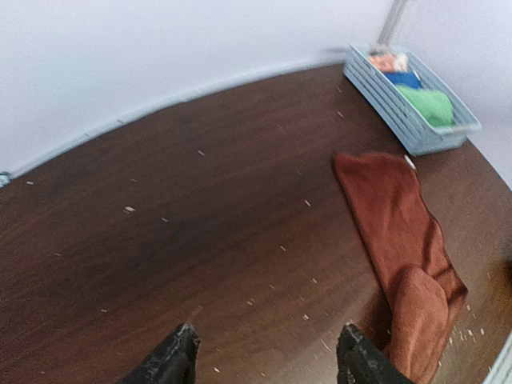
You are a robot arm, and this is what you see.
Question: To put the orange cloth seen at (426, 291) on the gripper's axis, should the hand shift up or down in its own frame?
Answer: To aim directly at the orange cloth seen at (426, 291), the end effector must shift, in its own frame, down.

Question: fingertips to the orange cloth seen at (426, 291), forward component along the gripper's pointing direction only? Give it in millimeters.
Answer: 158 mm ahead.

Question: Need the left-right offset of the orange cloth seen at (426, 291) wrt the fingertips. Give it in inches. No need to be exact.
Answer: For the orange cloth seen at (426, 291): 8 in right.

